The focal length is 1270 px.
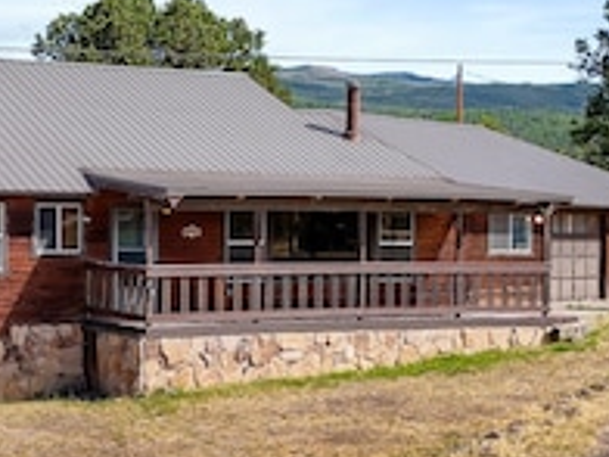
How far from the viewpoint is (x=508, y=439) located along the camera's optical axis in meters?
16.0

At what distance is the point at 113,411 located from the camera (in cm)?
1999

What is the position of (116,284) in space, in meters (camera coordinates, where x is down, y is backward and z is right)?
(1.00, -22.35, -3.35)

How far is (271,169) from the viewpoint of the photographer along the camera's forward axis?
25.5 meters

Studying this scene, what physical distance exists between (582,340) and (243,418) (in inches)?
400

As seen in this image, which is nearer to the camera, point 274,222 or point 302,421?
point 302,421

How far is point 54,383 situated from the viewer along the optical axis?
2275cm

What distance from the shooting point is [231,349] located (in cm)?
2289

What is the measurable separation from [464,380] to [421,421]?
4283 millimetres

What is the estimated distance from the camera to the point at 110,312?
22.5 m

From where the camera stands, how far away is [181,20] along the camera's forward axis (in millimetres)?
62161

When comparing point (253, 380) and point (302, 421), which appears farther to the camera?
point (253, 380)

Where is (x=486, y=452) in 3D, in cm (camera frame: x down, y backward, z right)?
(264, -1533, 210)

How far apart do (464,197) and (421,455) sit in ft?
34.2

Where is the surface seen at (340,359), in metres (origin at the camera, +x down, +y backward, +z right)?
(2.47, -24.24, 0.64)

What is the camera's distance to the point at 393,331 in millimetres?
24847

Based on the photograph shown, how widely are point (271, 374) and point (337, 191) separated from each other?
3565mm

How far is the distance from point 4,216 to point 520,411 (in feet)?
31.3

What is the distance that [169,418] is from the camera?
1923cm

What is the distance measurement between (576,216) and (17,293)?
54.1 ft
